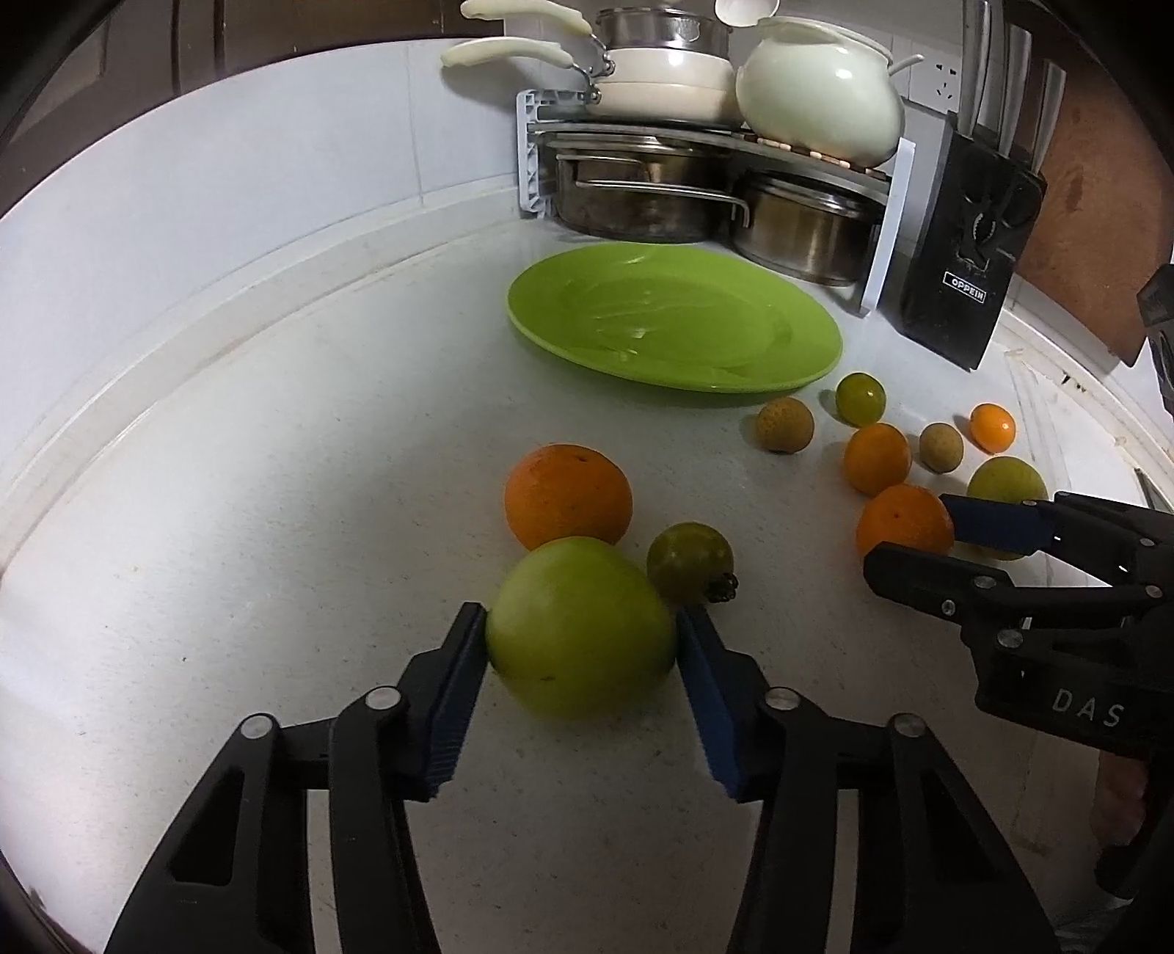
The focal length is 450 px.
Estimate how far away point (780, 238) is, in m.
0.348
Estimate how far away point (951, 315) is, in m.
0.264
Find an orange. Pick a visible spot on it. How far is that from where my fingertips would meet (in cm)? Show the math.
Where the fingertips would meet: pixel (581, 616), depth ~ 13.1 cm
Orange: pixel (564, 488), depth ~ 13.9 cm
Forward = object depth - fingertip depth = 13.9 - 13.1 = 0.8 cm
Right of the fingertips ~ -0.5 cm
Down from the fingertips ~ -3.8 cm
Distance = sqrt(forward**2 + right**2 + down**2) = sqrt(0.8**2 + (-0.5)**2 + (-3.8)**2) = 3.9 cm
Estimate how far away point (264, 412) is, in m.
0.225
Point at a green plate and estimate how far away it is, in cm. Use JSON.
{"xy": [670, 316], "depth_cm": 28.0}
